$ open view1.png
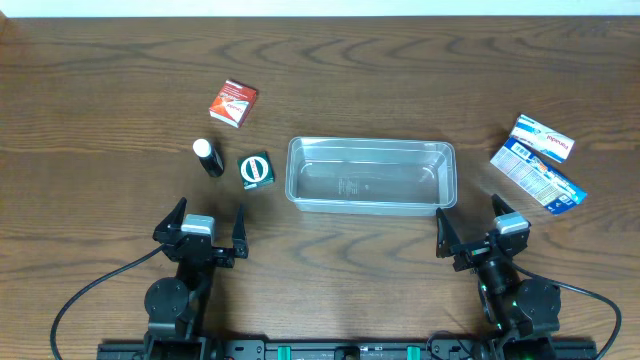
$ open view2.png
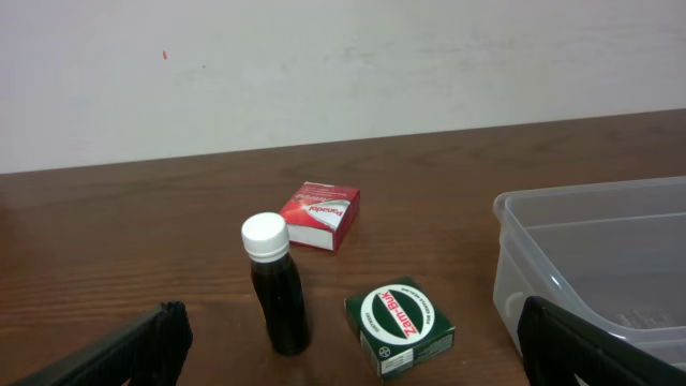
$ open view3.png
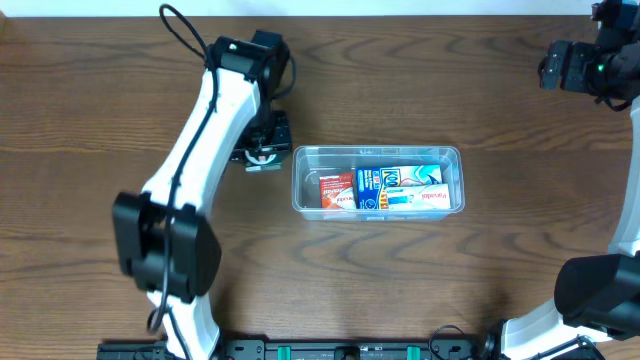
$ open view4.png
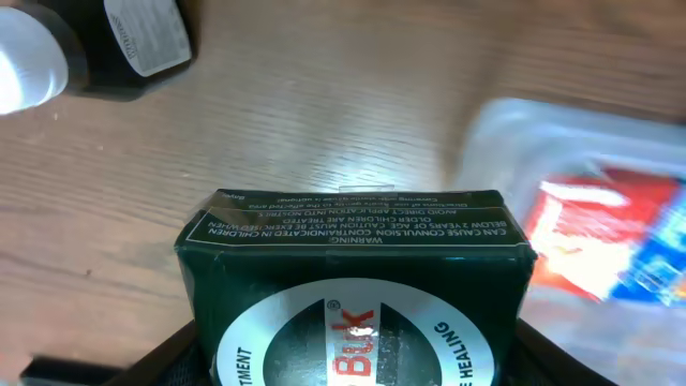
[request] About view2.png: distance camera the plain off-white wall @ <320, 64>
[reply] 54.5 centimeters
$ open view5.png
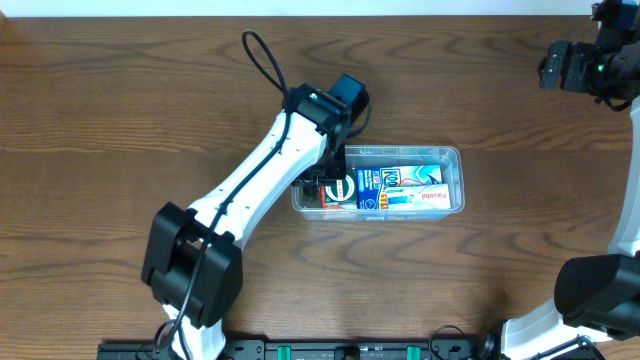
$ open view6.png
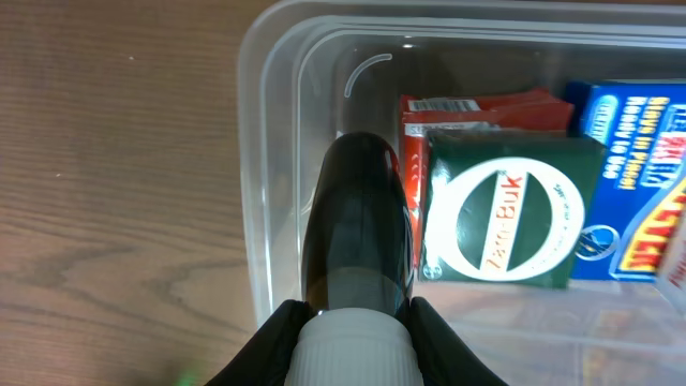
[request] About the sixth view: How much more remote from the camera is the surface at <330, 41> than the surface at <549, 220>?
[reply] 4.8 centimeters
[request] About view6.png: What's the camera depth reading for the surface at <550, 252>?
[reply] 13.2 centimeters
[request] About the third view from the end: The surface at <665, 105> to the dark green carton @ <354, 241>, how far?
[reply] 23.6 centimeters
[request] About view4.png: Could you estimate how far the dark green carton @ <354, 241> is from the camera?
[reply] 6.1 centimeters
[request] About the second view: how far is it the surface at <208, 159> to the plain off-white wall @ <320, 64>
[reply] 24.7 centimeters
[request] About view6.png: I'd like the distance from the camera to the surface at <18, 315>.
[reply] 28.4 centimeters
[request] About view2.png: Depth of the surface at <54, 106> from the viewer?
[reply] 54.9 centimeters
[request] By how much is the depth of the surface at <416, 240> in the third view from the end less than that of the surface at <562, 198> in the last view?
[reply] 6.1 centimeters
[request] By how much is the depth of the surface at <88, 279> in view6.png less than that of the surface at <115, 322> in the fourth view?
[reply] 6.9 centimeters
